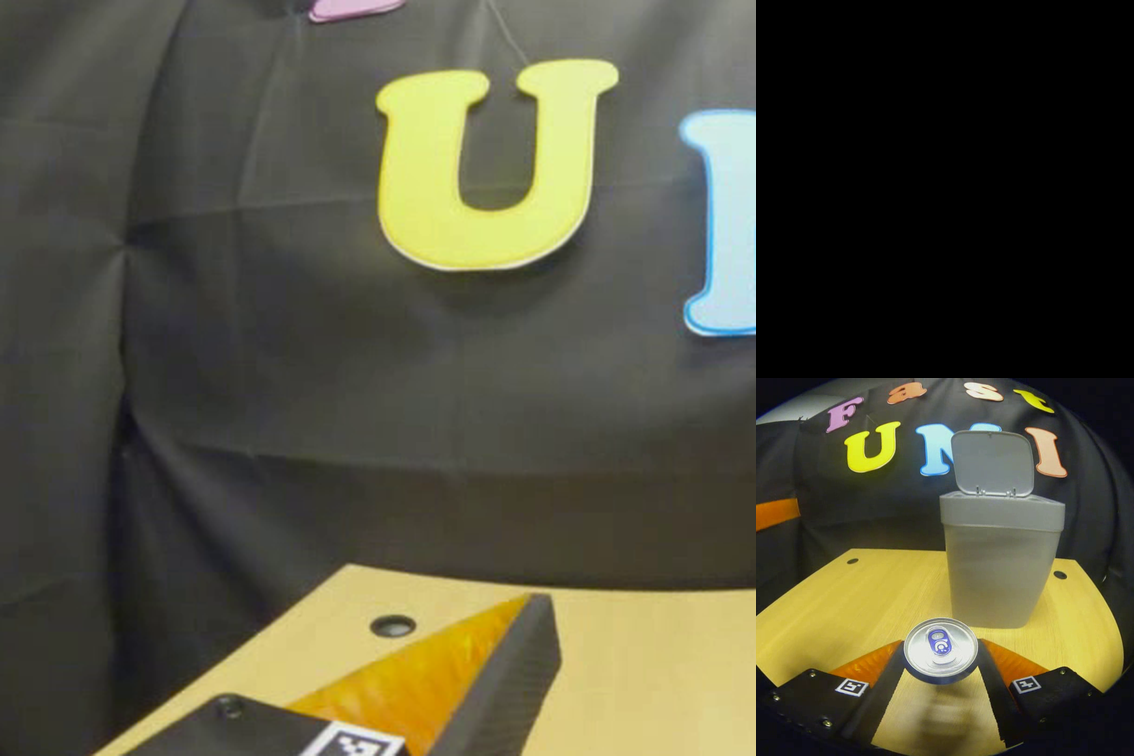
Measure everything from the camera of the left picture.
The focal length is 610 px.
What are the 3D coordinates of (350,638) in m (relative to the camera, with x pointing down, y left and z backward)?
(0.353, 0.069, -0.684)

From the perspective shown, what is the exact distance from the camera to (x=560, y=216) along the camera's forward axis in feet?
2.362

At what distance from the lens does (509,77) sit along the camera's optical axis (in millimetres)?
739

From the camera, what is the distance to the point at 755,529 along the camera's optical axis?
0.647 metres

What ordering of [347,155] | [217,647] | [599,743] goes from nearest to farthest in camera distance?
[599,743], [347,155], [217,647]

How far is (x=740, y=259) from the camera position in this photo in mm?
617

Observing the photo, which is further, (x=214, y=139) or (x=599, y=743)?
(x=214, y=139)

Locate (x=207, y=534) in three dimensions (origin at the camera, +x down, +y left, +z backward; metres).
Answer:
(0.300, 0.332, -1.011)

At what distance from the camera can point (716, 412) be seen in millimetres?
656

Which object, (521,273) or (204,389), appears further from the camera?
(204,389)

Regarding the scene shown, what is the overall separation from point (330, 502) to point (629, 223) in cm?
62.4

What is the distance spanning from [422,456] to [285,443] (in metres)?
0.227

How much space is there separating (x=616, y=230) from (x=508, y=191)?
0.160 m

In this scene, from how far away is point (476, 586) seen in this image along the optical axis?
80.2 cm

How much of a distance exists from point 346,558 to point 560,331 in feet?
1.679

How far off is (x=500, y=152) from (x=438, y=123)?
0.107 meters

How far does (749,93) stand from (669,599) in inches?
31.35

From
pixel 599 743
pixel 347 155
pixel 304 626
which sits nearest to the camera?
pixel 599 743

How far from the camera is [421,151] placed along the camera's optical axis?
0.789 meters

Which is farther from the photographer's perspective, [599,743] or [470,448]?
[470,448]

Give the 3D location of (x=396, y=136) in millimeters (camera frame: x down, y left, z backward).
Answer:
(-383, 0, -802)

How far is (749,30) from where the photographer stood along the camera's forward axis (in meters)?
0.590

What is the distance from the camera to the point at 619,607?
0.660 meters
